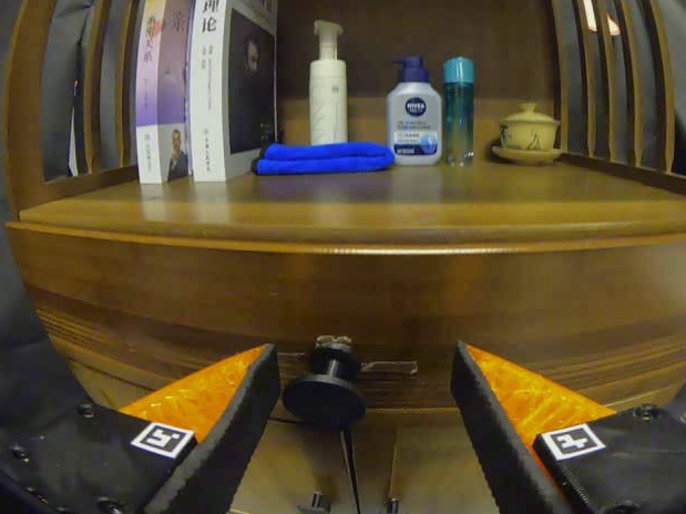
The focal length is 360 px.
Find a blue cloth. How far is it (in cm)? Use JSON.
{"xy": [354, 156], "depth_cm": 34.4}
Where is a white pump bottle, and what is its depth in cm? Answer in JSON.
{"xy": [329, 68], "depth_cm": 37.9}
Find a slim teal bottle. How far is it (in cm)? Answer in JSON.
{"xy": [458, 125], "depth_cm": 39.7}
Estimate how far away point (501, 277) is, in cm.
15.7
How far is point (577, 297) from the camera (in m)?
0.159
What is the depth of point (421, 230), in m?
0.164
